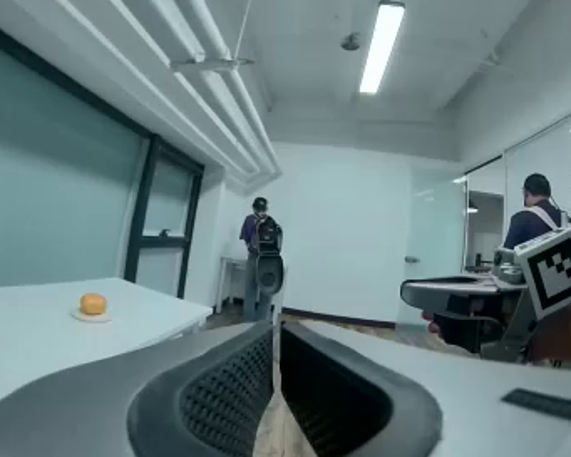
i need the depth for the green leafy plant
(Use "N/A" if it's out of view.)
N/A
Tell me the distance from the camera to point column 454, row 49.
223 centimetres
What is the depth value of point column 322, row 24?
222 centimetres
Do you have the food in sight?
Yes
